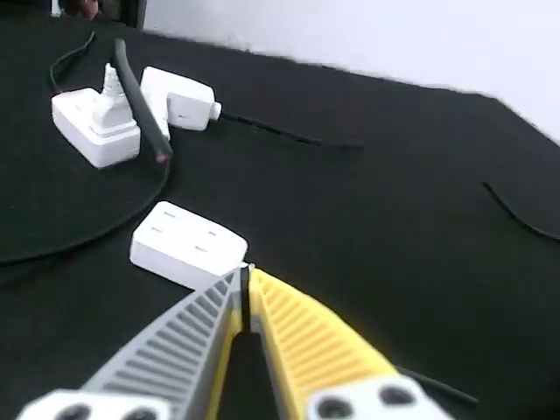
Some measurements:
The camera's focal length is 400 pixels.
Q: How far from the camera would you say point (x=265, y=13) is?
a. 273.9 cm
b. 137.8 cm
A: b
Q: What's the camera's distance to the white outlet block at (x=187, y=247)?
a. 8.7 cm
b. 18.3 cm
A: b
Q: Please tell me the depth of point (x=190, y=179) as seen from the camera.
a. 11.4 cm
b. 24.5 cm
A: b
